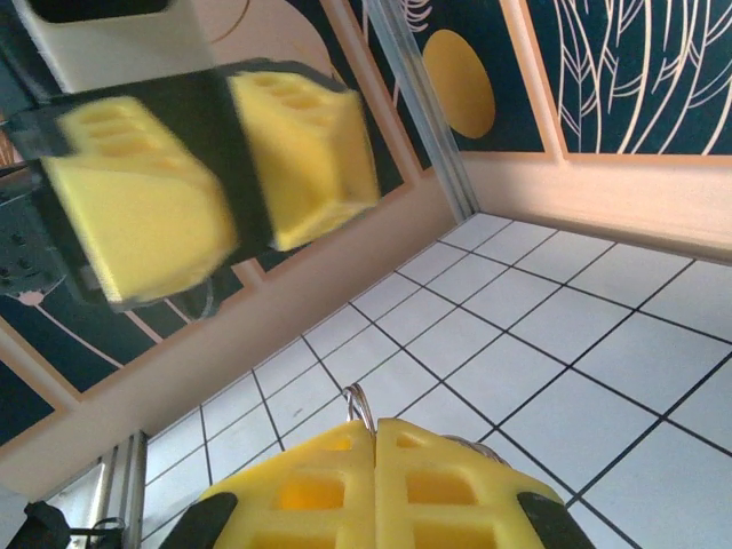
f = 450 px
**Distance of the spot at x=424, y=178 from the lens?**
86 cm

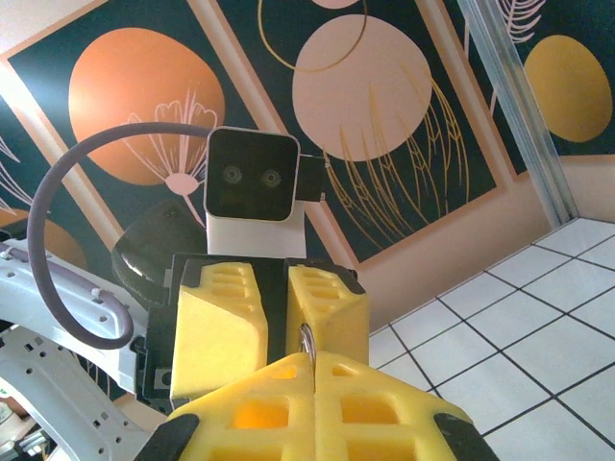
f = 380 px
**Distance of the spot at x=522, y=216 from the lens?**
75 cm

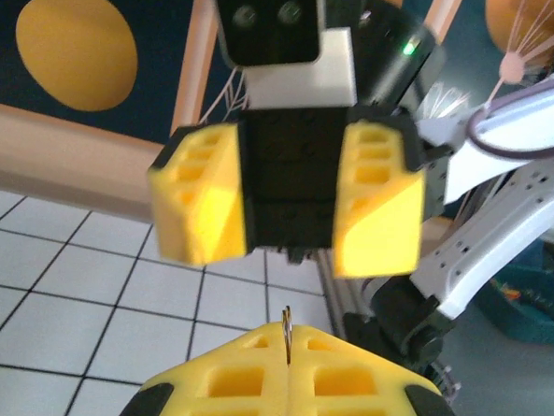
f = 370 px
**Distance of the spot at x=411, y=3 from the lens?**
57 cm

